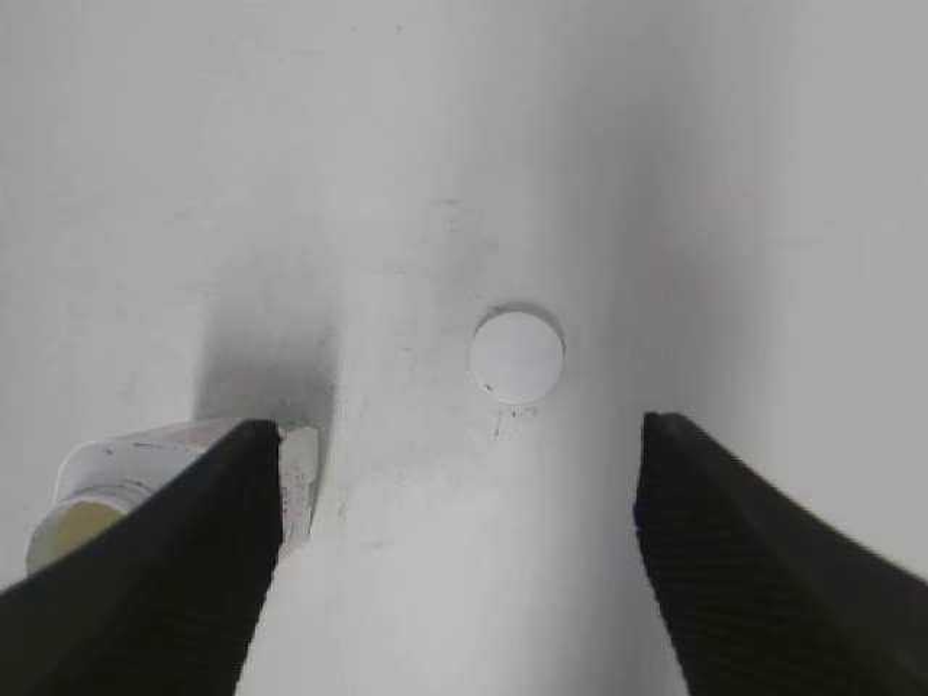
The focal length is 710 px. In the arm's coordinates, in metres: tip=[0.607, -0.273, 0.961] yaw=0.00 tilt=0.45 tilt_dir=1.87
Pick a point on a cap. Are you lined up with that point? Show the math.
Cap: at (518, 355)
Where the gripper would land: (512, 381)
Offset right in the picture ≈ 0.002 m
Offset up in the picture ≈ 0.011 m
Picture right, in the arm's axes = (cos(yaw), sin(yaw)) = (cos(0.00), sin(0.00)) = (1.000, 0.000)
Picture up, in the arm's axes = (-sin(yaw), cos(yaw)) = (0.000, 1.000)
Move = offset right * picture right + offset up * picture up = 0.002 * (1.000, 0.000) + 0.011 * (0.000, 1.000) = (0.002, 0.011) m
New position = tip + move = (0.607, -0.273) + (0.002, 0.011) = (0.609, -0.262) m
Distance to move = sqrt(0.002^2 + 0.011^2) = 0.011 m
Lined up (within 0.02 m)? 0.011 < 0.02, so yes
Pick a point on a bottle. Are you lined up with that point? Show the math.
Bottle: at (109, 486)
Where the gripper would land: (512, 381)
Offset right in the picture ≈ -0.109 m
Offset up in the picture ≈ -0.021 m
Picture right, in the arm's axes = (cos(yaw), sin(yaw)) = (cos(0.00), sin(0.00)) = (1.000, 0.000)
Picture up, in the arm's axes = (-sin(yaw), cos(yaw)) = (0.000, 1.000)
Move = offset right * picture right + offset up * picture up = -0.109 * (1.000, 0.000) + (-0.021) * (0.000, 1.000) = (-0.109, -0.021) m
New position = tip + move = (0.607, -0.273) + (-0.109, -0.021) = (0.498, -0.294) m
Distance to move = sqrt((-0.109)^2 + (-0.021)^2) = 0.111 m
Lined up (within 0.02 m)? 0.111 >= 0.02, so no
